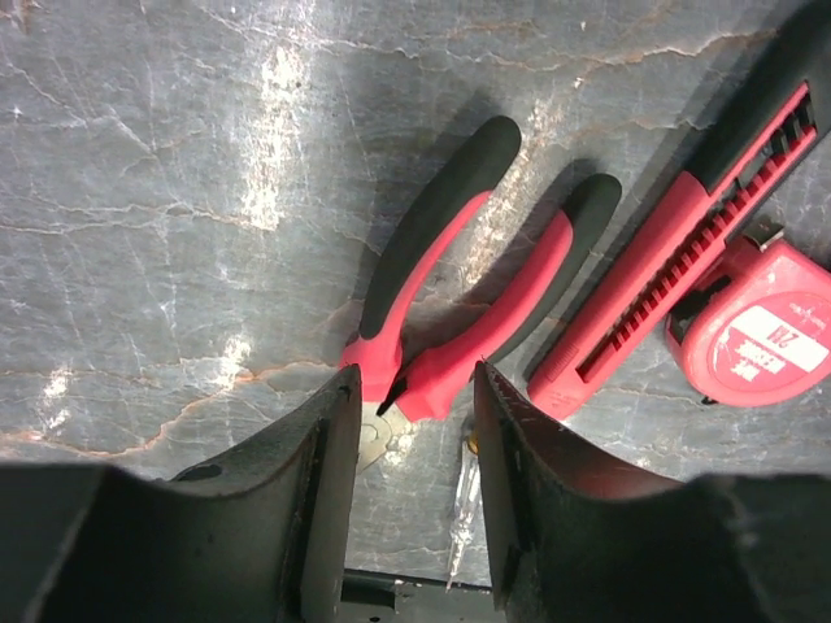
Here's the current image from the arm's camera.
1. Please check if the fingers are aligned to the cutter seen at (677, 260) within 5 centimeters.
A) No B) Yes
A) No
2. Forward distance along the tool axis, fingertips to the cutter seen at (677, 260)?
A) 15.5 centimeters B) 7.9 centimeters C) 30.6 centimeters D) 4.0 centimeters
D) 4.0 centimeters
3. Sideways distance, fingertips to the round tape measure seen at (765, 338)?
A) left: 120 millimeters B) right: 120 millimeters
B) right: 120 millimeters
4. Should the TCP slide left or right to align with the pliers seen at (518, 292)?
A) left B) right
B) right
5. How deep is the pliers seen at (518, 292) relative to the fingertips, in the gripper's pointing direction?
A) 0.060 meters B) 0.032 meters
B) 0.032 meters
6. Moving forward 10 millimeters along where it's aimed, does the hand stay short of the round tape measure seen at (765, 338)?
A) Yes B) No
A) Yes
